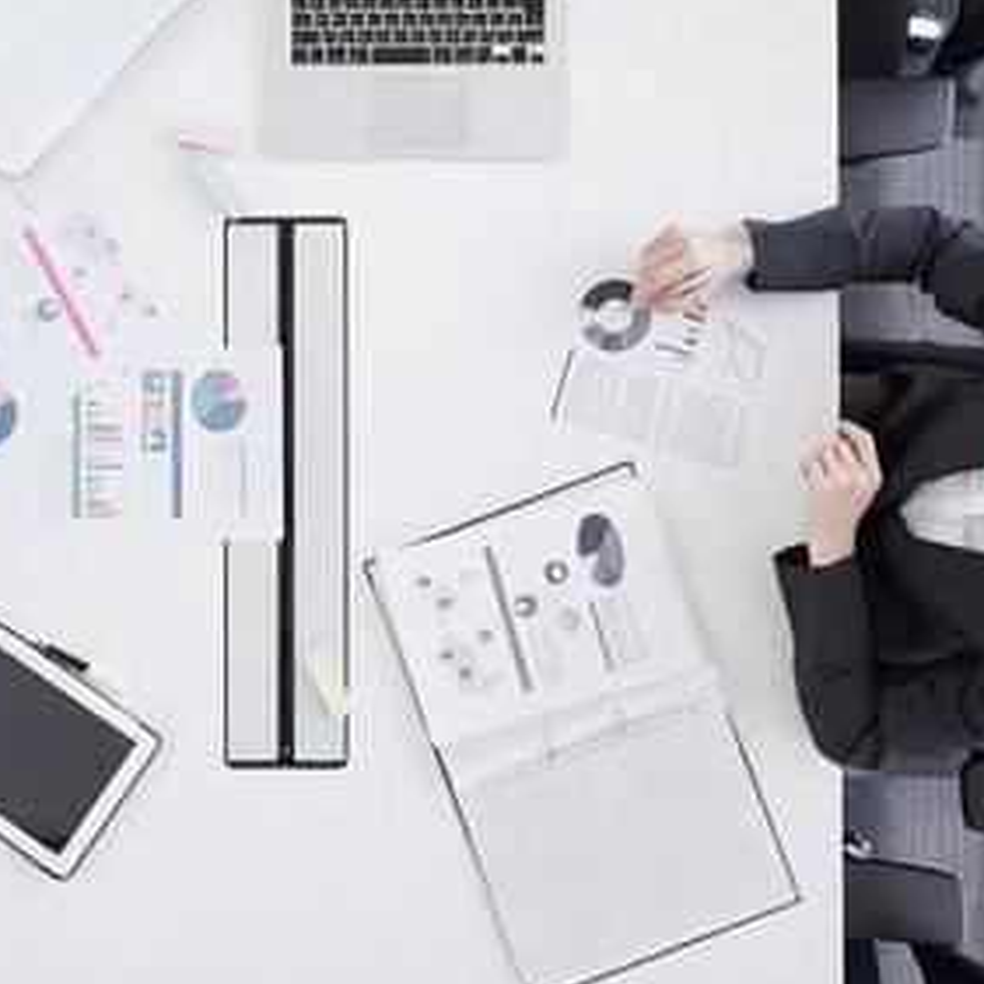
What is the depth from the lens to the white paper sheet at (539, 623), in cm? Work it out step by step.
Opposite edges: (399, 659), (673, 556)
True size across the view ≈ 25.5 cm
Size in pixels = √((673 − 399)² + (659 − 556)²) = 293 px
Focal length ≈ 1770 px
Depth = focal length × true size ÷ size in pixels = 1770 × 25.5 ÷ 293 = 154.0 cm
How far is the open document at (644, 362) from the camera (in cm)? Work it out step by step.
Opposite edges: (569, 348), (756, 400)
True size across the view ≈ 17.0 cm
Size in pixels = √((756 − 569)² + (400 − 348)²) = 194 px
Depth = focal length × true size ÷ size in pixels = 1770 × 17.0 ÷ 194 = 155.1 cm
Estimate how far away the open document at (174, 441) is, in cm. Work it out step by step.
Opposite edges: (66, 441), (281, 441)
True size across the view ≈ 18.8 cm
Size in pixels = 281 − 66 = 215 px
Depth = focal length × true size ÷ size in pixels = 1770 × 18.8 ÷ 215 = 154.8 cm
